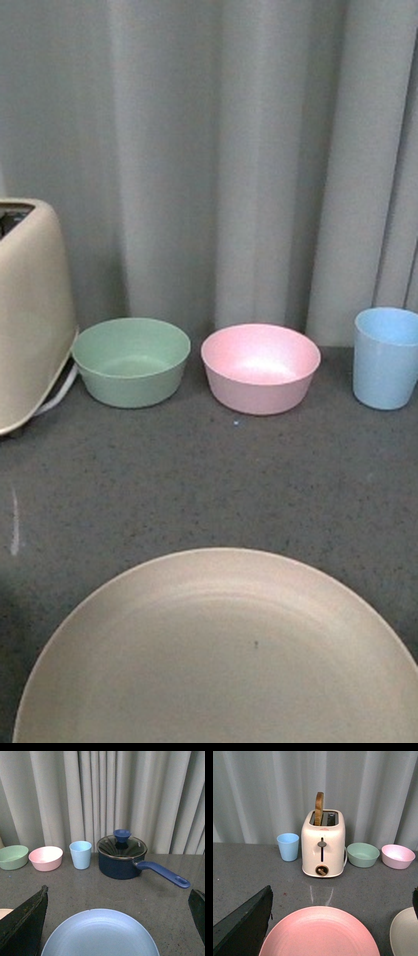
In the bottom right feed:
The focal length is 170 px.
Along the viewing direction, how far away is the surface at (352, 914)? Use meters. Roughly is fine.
0.43

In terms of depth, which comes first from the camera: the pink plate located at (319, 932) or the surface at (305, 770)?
pink plate located at (319, 932)

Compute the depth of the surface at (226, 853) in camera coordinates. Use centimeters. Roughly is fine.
71

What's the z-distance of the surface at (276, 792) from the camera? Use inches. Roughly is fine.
25

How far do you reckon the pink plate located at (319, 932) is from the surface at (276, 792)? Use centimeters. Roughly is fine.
49

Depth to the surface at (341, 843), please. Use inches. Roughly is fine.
19

